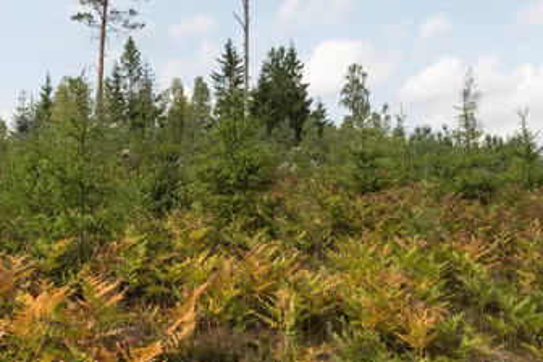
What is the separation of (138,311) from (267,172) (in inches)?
170

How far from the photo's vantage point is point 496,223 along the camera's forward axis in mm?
9475

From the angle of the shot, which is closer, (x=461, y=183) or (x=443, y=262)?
(x=443, y=262)

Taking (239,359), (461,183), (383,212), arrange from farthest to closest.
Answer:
(461,183) > (383,212) > (239,359)

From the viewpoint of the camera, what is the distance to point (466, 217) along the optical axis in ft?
31.9

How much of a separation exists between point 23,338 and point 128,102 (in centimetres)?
3861

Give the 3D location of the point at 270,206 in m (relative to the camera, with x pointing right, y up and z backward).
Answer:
(-0.02, -0.41, -9.24)

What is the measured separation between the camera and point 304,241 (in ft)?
27.6

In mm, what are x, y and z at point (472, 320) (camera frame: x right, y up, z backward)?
(2143, -1472, -5912)

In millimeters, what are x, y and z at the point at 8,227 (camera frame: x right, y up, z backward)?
(-3931, -675, -8069)

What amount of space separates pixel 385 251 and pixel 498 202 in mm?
5999

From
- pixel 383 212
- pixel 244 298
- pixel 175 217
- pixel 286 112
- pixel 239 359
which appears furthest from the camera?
pixel 286 112

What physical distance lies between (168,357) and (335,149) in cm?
1600

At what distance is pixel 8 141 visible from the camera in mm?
14362

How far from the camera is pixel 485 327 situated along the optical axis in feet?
19.6

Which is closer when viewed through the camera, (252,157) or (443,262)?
(443,262)

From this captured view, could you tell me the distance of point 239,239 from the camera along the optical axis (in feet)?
25.6

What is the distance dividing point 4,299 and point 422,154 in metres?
14.8

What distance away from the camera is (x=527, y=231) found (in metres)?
8.55

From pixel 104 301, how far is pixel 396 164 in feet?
36.2

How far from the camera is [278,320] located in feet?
15.8

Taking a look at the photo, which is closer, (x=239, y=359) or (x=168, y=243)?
(x=239, y=359)

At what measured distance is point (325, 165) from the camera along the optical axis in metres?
17.0
